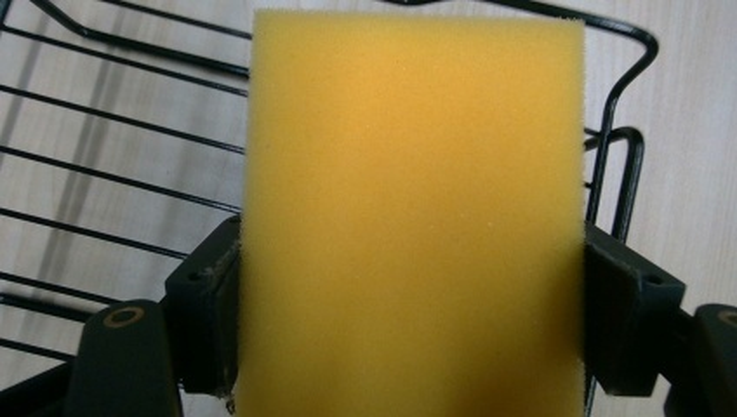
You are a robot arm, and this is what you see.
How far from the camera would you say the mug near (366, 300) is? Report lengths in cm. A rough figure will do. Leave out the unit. not in view
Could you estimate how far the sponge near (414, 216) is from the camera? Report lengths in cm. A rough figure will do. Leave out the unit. 7
